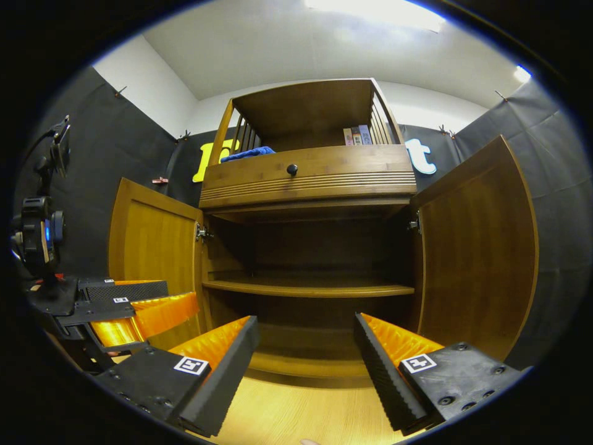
[INFO] dist the spot at pixel (420,169) to the cabinet @ (309,247): 61.6 cm.
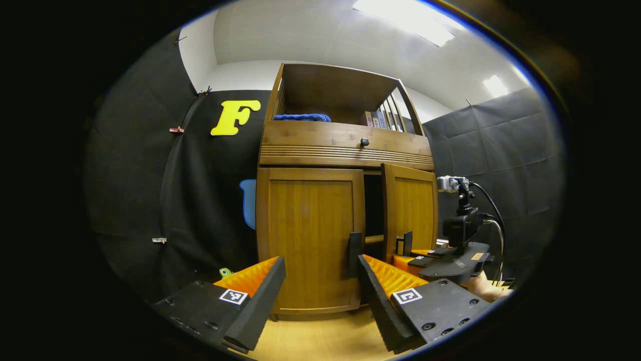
[INFO] dist the spot at pixel (338,275) to the blue cloth @ (301,117): 54.8 cm.
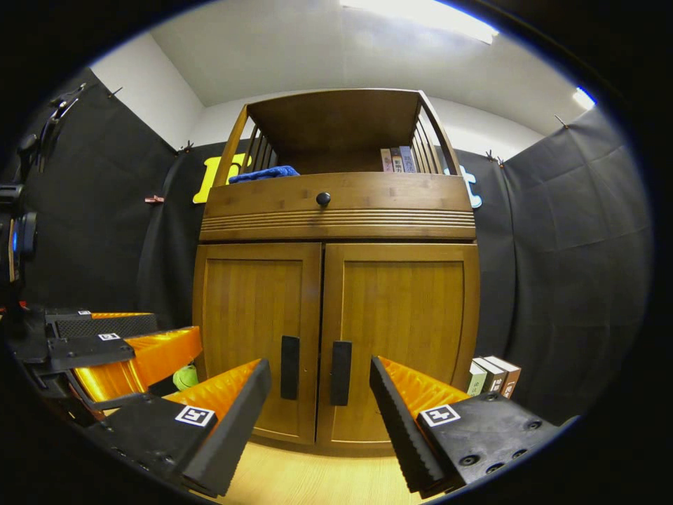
[INFO] dist the drawer @ (335,203) to the cabinet @ (335,281): 16.6 cm.
